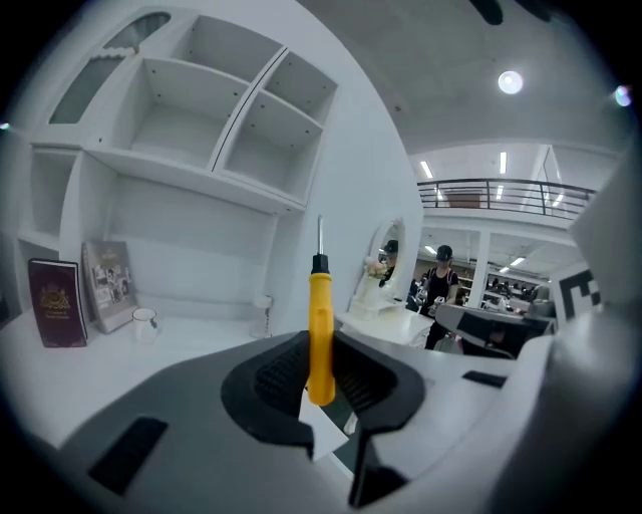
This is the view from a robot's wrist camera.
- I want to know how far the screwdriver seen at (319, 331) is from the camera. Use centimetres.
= 10.4
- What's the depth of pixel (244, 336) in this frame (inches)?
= 20.6
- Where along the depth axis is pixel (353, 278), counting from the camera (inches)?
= 43.1
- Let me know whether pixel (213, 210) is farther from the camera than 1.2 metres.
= no
